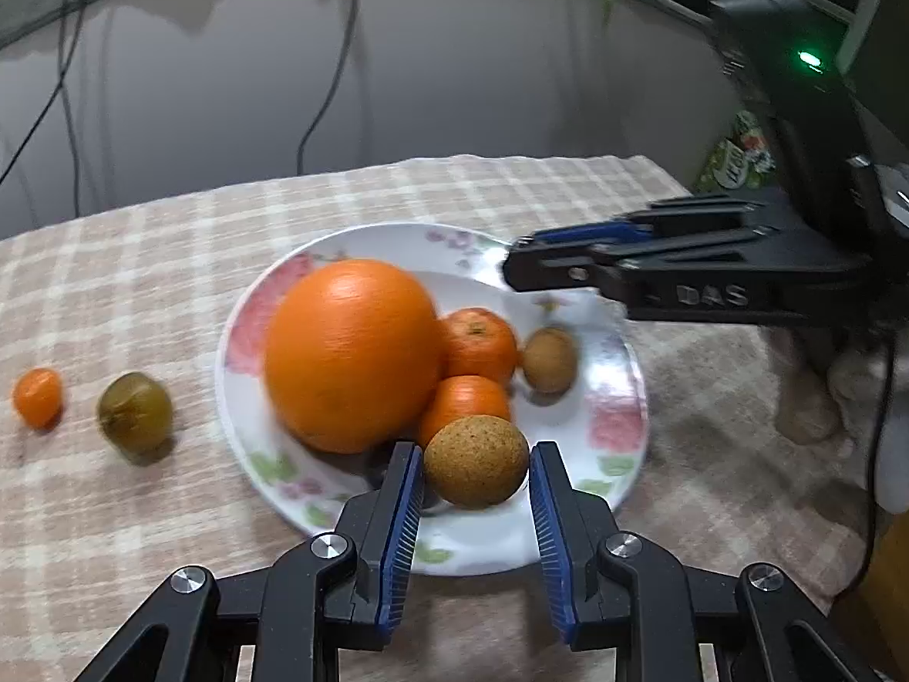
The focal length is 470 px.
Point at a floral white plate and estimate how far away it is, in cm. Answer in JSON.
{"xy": [621, 432], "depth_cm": 18.5}
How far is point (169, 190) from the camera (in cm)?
40.3
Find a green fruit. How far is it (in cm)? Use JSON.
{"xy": [135, 414], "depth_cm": 14.5}
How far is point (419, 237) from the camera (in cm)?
24.6
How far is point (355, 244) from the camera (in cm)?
23.2
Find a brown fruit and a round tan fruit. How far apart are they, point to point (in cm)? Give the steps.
Brown fruit: pixel (550, 359), depth ≈ 20.0 cm
Round tan fruit: pixel (476, 460), depth ≈ 11.4 cm
Difference in the image plane ≈ 3.7 cm
Depth difference = 20.0 - 11.4 = 8.6 cm
Straight-line distance = √(difference in the image plane² + depth difference²) = √(3.7² + 8.6²) = 9.4 cm
